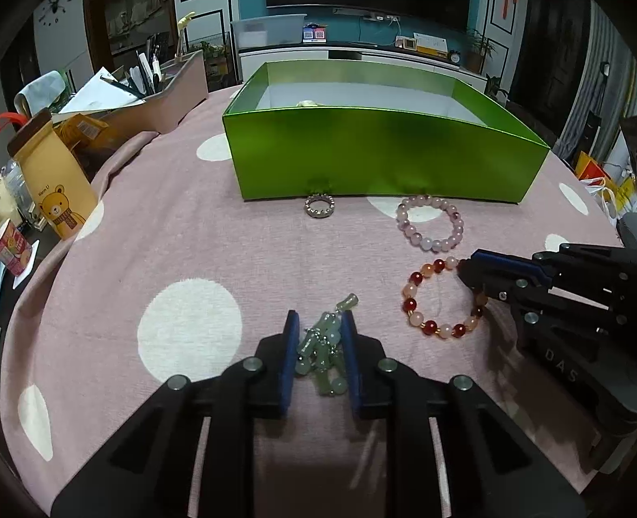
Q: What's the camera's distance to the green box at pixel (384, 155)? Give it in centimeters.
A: 15.8 centimeters.
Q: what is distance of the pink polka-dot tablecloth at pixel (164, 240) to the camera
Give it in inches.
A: 6.4 inches.
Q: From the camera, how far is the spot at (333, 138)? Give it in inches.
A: 5.8 inches.
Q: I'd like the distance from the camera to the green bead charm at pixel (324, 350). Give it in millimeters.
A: 118 millimeters.
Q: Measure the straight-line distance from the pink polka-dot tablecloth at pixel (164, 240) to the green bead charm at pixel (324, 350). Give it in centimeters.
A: 14.1 centimeters.
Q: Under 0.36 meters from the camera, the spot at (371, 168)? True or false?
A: True.
